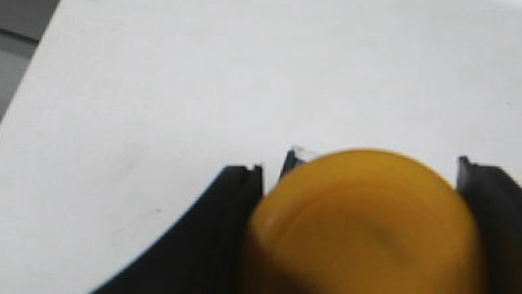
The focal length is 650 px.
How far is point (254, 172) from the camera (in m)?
0.116
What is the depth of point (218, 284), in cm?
8.8
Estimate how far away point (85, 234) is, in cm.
30.6
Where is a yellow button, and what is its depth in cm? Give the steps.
Location: (363, 269)
Edges: (241, 279), (484, 279)
Size in the image = 484 - 241 = 243 px
Physical size ≈ 3.7 cm
Depth = focal length · physical size / size in the image = 650 · 3.7 / 243 = 9.9 cm
